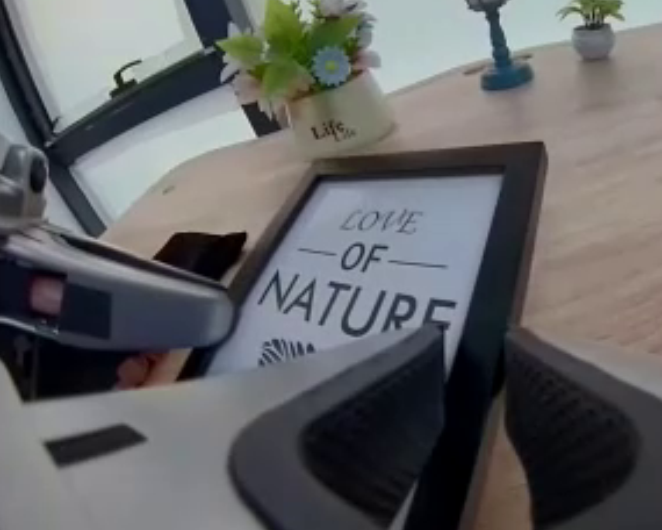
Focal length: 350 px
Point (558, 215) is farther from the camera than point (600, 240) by 29 mm.
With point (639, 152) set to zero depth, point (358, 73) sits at 182 mm.
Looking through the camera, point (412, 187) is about 154 mm away.
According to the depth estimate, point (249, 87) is 371 mm from the camera.
